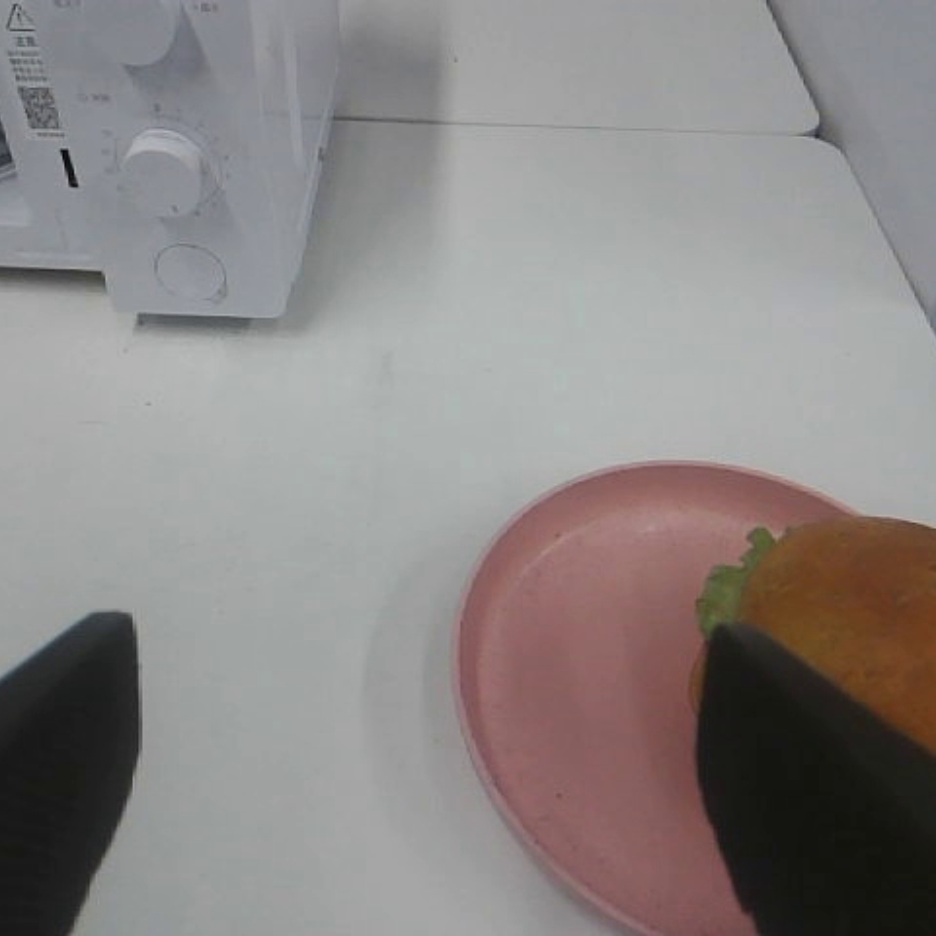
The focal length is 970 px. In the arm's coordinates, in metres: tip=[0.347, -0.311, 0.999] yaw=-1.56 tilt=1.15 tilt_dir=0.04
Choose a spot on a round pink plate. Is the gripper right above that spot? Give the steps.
Round pink plate: pixel (585, 675)
Going straight down, the gripper lands: below the picture
Gap right in the picture ≈ 0.054 m
Gap up in the picture ≈ 0.136 m
Picture right, in the arm's axes = (cos(yaw), sin(yaw)) = (cos(-1.56), sin(-1.56)) = (0.011, -1.000)
Picture up, in the arm's axes = (-sin(yaw), cos(yaw)) = (1.000, 0.011)
Move = gap right · picture right + gap up · picture up = 0.054 · (0.011, -1.000) + 0.136 · (1.000, 0.011) = (0.137, -0.053) m
Goal = tip + move = (0.347, -0.311) + (0.137, -0.053) = (0.484, -0.364) m
Distance to move = √(0.137² + (-0.053)²) = 0.147 m
Lined up (within 0.02 m)? 0.147 ≥ 0.02, so no
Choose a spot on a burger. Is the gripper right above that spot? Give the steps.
Burger: pixel (894, 621)
Going straight down, the gripper lands: below the picture
Gap right in the picture ≈ 0.123 m
Gap up in the picture ≈ 0.087 m
Picture right, in the arm's axes = (cos(yaw), sin(yaw)) = (cos(-1.56), sin(-1.56)) = (0.011, -1.000)
Picture up, in the arm's axes = (-sin(yaw), cos(yaw)) = (1.000, 0.011)
Move = gap right · picture right + gap up · picture up = 0.123 · (0.011, -1.000) + 0.087 · (1.000, 0.011) = (0.088, -0.122) m
Goal = tip + move = (0.347, -0.311) + (0.088, -0.122) = (0.435, -0.433) m
Distance to move = √(0.088² + (-0.122)²) = 0.150 m
Lined up (within 0.02 m)? 0.150 ≥ 0.02, so no
